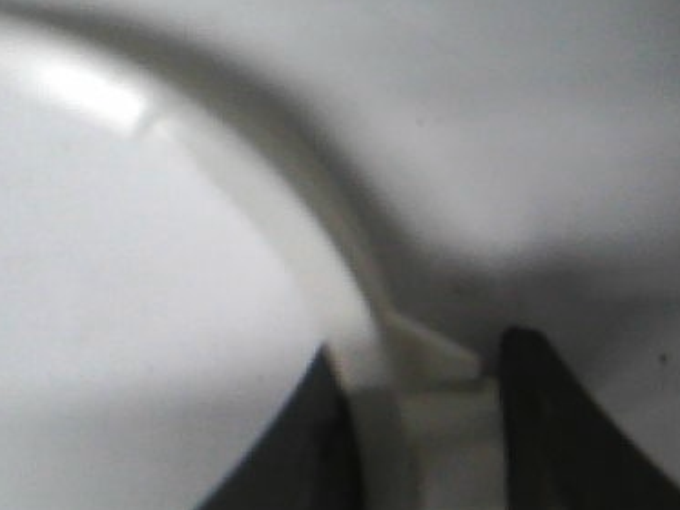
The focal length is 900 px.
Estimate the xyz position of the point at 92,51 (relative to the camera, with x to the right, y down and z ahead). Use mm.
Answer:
(-31, -26, 116)

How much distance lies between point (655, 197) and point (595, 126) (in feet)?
0.043

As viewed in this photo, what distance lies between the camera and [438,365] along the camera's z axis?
0.116m

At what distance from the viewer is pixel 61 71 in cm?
11.7

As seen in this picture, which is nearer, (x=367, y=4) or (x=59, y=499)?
(x=367, y=4)

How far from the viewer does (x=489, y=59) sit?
4.54 inches

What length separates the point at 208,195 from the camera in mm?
122

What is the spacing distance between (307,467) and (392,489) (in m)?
0.024

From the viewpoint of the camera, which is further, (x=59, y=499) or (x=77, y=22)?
(x=59, y=499)

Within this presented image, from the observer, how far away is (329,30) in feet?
0.378

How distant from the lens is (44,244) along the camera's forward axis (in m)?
0.127

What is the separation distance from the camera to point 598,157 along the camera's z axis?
118 millimetres

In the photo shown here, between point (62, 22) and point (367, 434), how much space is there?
0.065m

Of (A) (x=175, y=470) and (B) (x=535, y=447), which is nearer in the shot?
(B) (x=535, y=447)

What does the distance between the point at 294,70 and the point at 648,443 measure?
6.3 cm

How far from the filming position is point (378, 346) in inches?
4.32

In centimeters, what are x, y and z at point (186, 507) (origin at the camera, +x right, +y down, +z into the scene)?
(-1.3, 2.1, 8.1)

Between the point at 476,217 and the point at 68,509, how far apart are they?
0.236ft

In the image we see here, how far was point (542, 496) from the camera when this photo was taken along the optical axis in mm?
105

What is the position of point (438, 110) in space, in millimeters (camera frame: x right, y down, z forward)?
(13, -19, 118)

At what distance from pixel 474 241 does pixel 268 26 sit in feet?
0.131
